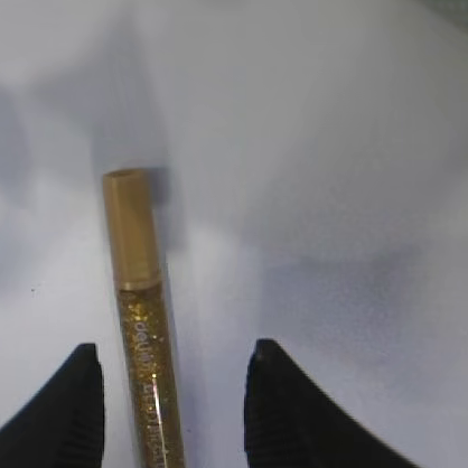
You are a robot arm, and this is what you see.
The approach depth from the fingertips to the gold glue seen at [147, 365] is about 0.03 m.
